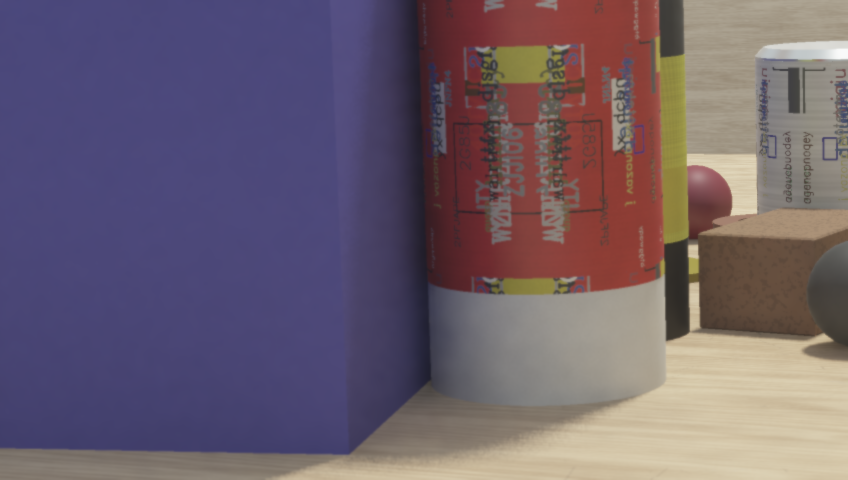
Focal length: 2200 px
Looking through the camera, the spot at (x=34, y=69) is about 0.73 m away.
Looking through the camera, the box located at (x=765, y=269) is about 0.90 m away.
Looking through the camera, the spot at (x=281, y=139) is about 0.71 m away.
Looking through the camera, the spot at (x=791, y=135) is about 0.99 m away.
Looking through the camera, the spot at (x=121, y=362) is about 0.73 m away.
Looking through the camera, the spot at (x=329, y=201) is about 0.71 m away.
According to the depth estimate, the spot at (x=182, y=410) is 0.73 m from the camera.
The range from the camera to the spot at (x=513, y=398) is 0.79 m.
